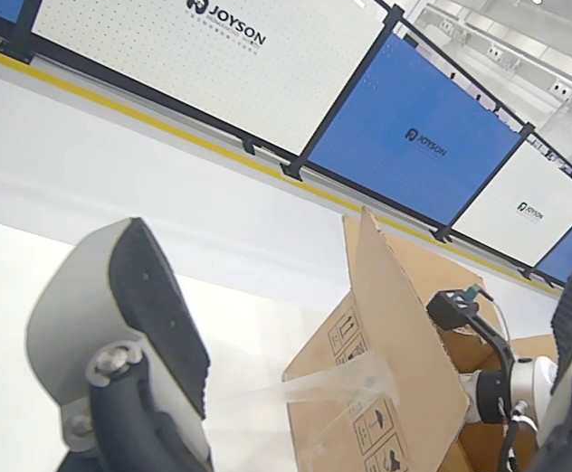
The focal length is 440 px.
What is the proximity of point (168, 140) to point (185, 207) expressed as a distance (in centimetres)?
53.6

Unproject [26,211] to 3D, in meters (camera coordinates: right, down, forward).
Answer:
(-0.785, -0.076, 1.449)

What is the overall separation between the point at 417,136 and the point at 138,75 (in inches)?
67.73

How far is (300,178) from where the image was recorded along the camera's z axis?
2.89 metres

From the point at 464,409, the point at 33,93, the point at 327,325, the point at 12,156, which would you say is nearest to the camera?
the point at 464,409

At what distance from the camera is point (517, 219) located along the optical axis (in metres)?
3.53

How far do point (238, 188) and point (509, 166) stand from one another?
2169 mm

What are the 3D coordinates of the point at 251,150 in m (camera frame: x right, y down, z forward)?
(-0.206, -0.528, 2.734)

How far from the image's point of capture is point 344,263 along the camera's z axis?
229.5cm

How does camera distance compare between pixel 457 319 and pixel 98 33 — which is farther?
pixel 98 33

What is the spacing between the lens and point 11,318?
1.496 ft

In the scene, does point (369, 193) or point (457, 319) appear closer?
point (457, 319)

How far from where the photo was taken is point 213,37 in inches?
88.25

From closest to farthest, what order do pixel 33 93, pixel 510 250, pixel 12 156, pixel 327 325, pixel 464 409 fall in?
pixel 464 409 → pixel 327 325 → pixel 12 156 → pixel 33 93 → pixel 510 250

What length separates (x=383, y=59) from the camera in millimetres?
2463

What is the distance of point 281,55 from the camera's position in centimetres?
235.7

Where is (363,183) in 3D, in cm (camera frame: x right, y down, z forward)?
(54.7, -37.4, 301.0)

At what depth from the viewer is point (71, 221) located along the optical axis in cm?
151.6

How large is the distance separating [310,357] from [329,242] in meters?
1.91

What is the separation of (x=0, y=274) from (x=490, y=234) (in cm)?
374.7

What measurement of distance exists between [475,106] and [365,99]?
0.82 meters

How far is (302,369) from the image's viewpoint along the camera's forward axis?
1.730 ft

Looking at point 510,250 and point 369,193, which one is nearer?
point 369,193
